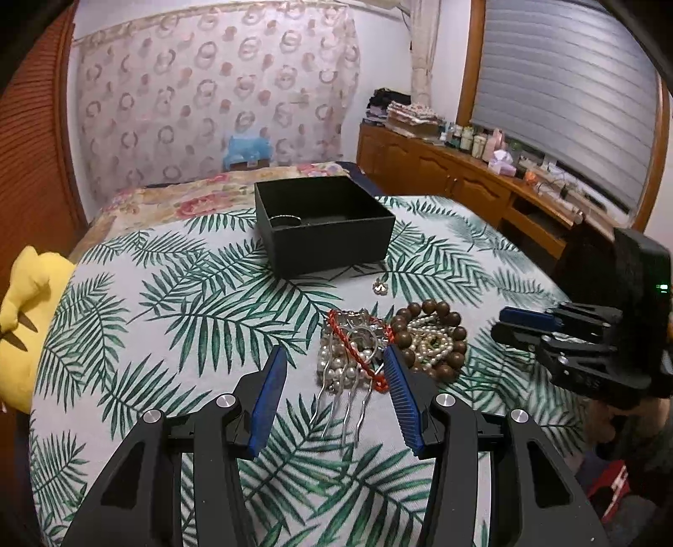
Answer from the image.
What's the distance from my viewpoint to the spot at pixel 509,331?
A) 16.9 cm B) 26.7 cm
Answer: A
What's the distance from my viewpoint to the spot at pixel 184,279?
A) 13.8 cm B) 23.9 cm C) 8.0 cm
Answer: B
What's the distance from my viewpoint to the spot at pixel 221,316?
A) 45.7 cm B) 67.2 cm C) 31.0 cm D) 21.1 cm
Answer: D
